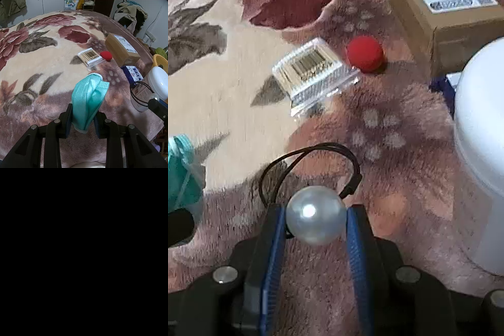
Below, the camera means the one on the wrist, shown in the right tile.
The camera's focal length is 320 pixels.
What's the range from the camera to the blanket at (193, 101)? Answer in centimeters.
Approx. 41.6 centimeters.

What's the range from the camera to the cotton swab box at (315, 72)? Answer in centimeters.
Approx. 33.8 centimeters.

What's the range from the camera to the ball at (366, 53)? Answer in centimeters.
Approx. 31.7 centimeters.

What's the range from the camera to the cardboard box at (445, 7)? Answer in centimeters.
Approx. 26.5 centimeters.

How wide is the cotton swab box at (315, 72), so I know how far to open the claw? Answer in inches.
Approx. 2.8 inches.

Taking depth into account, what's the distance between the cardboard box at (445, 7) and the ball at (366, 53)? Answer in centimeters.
Approx. 9.6 centimeters.

